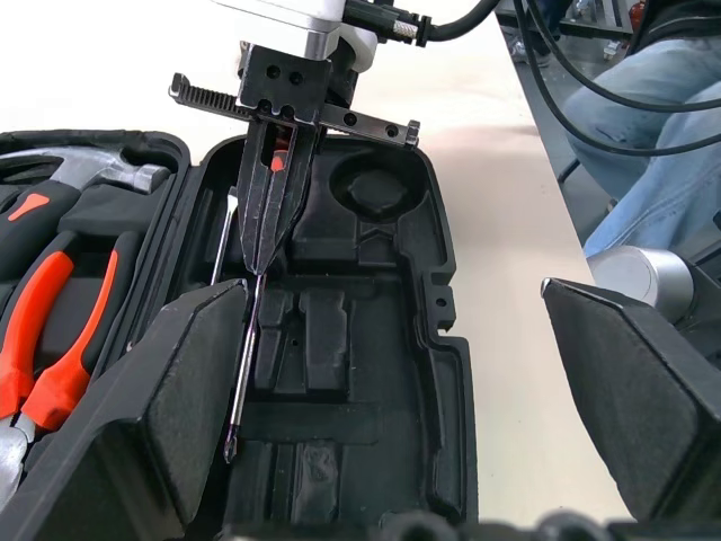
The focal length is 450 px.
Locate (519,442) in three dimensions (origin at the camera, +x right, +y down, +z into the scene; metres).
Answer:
(0.070, 0.075, 0.194)

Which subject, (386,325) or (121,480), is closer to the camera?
(121,480)

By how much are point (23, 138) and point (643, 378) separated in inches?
13.24

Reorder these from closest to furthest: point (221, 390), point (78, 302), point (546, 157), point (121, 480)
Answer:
point (121, 480) < point (221, 390) < point (78, 302) < point (546, 157)

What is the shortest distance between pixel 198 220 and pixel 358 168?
0.099m

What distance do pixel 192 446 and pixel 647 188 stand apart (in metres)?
0.785

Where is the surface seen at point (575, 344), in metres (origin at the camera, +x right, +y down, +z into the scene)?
(0.043, 0.015, 0.090)

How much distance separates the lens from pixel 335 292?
8.35 inches

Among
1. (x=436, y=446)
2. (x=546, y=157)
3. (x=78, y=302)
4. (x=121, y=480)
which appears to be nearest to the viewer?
(x=121, y=480)

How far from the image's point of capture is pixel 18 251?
0.220 meters

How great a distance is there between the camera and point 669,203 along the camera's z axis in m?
0.646

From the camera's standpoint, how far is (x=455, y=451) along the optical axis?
0.169 m

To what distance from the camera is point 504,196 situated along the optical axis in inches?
11.40

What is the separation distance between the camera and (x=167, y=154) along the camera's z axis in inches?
10.76

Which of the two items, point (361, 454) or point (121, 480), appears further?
point (361, 454)

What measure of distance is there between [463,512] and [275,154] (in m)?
0.162

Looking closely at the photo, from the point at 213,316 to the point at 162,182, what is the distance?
0.209m

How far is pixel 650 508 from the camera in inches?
2.62

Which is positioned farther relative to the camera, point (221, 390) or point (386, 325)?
point (386, 325)

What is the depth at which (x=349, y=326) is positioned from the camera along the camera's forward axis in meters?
0.214

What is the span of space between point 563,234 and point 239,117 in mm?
198

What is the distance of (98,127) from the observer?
1.050ft

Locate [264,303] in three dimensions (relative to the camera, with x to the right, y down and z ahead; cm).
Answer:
(-4.5, 1.5, 20.7)
